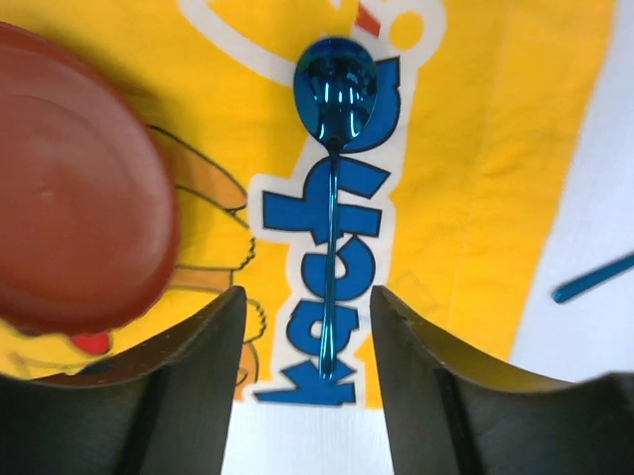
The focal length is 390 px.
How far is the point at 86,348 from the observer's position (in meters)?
0.270

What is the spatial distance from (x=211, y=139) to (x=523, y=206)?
0.172 metres

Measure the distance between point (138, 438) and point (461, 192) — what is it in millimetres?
192

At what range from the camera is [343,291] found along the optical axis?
0.788 ft

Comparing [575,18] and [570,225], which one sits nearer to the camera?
[575,18]

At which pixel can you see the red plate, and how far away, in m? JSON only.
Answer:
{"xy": [68, 197], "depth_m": 0.221}

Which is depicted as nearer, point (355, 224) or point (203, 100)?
point (203, 100)

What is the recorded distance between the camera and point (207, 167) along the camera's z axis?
0.694 ft

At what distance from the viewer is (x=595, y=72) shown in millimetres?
183

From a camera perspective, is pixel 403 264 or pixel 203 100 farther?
pixel 403 264

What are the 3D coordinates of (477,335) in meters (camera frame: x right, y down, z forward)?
(0.103, 0.063, 0.248)

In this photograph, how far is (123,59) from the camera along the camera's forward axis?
0.191 meters

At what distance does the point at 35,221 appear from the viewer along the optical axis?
228mm

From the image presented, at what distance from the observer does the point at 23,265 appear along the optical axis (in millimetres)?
239

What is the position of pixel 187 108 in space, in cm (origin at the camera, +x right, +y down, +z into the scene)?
(-6.6, -6.6, 19.9)

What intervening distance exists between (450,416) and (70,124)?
22.4 centimetres

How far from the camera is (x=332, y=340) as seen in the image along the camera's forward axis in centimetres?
25.6

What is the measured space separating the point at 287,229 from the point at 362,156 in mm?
59
